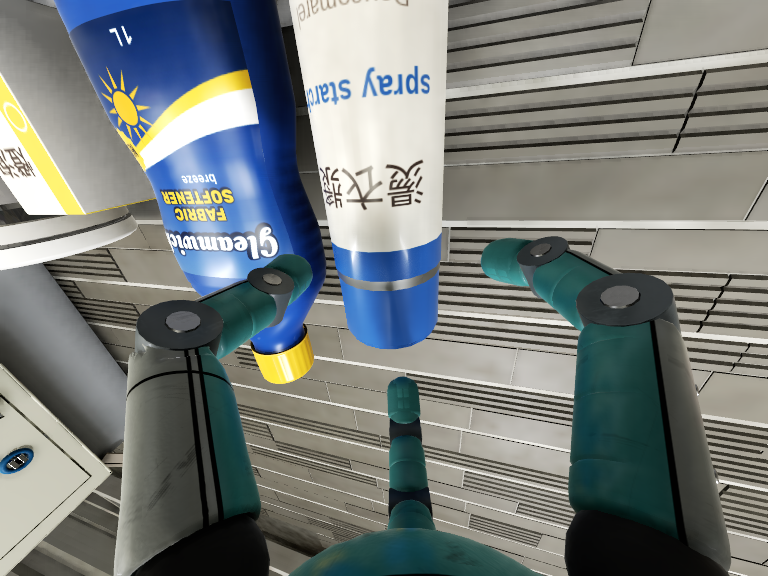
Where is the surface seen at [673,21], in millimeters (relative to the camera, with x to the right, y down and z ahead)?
(173, -159, 164)

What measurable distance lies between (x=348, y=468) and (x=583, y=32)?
67.1 cm

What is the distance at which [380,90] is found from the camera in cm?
10.2

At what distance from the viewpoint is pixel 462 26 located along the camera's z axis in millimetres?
190

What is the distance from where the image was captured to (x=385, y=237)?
0.130 metres

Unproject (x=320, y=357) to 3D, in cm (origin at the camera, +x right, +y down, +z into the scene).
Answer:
(-9.4, 10.3, 40.5)

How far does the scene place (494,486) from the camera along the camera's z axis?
44.4cm

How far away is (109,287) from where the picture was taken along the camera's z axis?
461 mm

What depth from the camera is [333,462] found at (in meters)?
0.551

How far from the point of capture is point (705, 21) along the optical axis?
161 millimetres

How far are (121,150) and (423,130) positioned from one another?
221 mm

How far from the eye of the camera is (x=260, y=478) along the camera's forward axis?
27.71 inches

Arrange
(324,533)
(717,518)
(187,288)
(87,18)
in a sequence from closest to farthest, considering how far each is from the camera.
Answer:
1. (717,518)
2. (87,18)
3. (187,288)
4. (324,533)

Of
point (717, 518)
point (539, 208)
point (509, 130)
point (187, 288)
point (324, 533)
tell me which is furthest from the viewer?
point (324, 533)

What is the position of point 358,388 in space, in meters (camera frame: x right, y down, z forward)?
(-0.039, 0.153, 0.417)

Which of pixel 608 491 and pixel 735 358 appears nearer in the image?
pixel 608 491

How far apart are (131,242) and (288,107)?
1.280 ft

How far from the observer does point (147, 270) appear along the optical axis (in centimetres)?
41.2

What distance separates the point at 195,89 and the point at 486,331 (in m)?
0.302

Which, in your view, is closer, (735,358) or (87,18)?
(87,18)

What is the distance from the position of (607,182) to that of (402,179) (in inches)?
7.54

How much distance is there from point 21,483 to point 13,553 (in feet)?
0.358

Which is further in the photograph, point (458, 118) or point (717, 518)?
point (458, 118)
